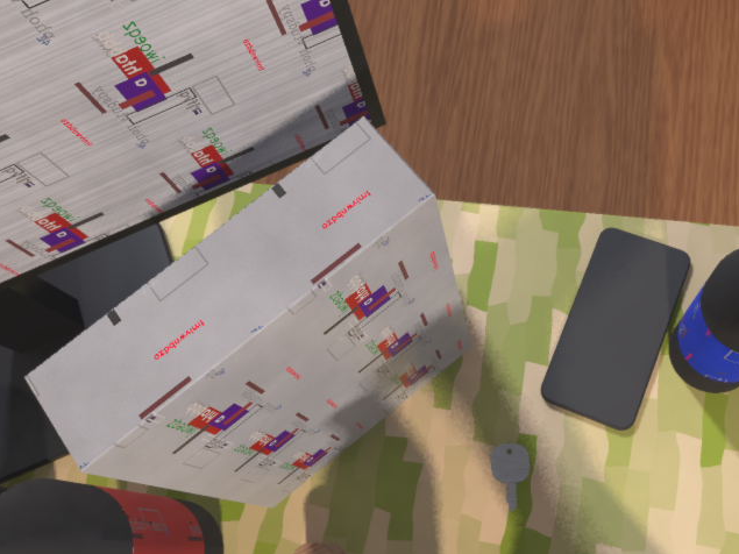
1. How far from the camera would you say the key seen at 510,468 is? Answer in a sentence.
The distance from the camera to the key seen at 510,468 is 0.584 m.
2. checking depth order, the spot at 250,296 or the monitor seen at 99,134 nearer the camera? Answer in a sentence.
Between the spot at 250,296 and the monitor seen at 99,134, the one closer to the camera is the spot at 250,296.
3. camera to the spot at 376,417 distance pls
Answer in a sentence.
From the lens, the spot at 376,417 is about 0.597 m away.
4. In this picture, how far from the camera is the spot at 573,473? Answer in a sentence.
Seen from the camera, the spot at 573,473 lies at a depth of 0.580 m.
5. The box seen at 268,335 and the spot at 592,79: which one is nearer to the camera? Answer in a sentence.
Measured from the camera, the closer of the box seen at 268,335 and the spot at 592,79 is the box seen at 268,335.
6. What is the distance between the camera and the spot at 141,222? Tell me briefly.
The spot at 141,222 sits 0.541 m from the camera.
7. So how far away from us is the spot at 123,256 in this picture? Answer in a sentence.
Along the camera's viewing axis, the spot at 123,256 is 0.683 m out.
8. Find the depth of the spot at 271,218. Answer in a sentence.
From the look of it, the spot at 271,218 is 0.367 m from the camera.
